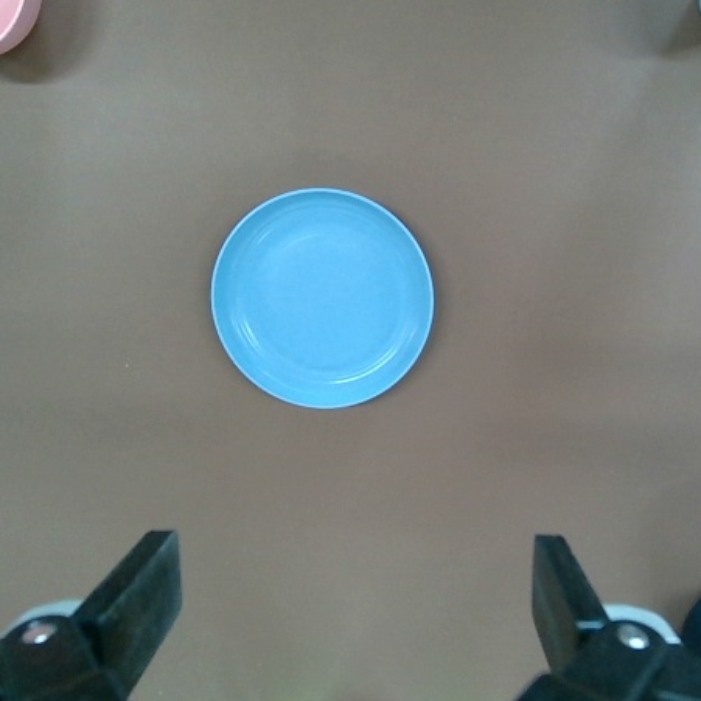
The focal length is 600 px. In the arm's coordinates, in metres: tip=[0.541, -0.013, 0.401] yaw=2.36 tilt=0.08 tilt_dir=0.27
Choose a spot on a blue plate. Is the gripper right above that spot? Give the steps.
Blue plate: at (320, 280)
Where the gripper would land: (402, 316)
Offset right in the picture ≈ -0.073 m
Offset up in the picture ≈ 0.034 m
Picture right, in the arm's axes = (cos(yaw), sin(yaw)) = (cos(2.36), sin(2.36)) = (-0.710, 0.704)
Picture up, in the arm's axes = (-sin(yaw), cos(yaw)) = (-0.704, -0.710)
Move = offset right * picture right + offset up * picture up = -0.073 * (-0.710, 0.704) + 0.034 * (-0.704, -0.710) = (0.028, -0.076) m
New position = tip + move = (0.541, -0.013) + (0.028, -0.076) = (0.569, -0.089) m
Distance to move = sqrt(0.028^2 + (-0.076)^2) = 0.081 m
Lined up (within 0.02 m)? 0.081 >= 0.02, so no
